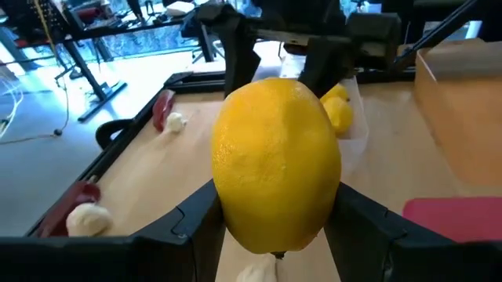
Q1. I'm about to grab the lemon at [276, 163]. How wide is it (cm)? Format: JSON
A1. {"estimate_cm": 4.5}

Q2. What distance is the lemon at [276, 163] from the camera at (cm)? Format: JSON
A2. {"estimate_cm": 7.8}

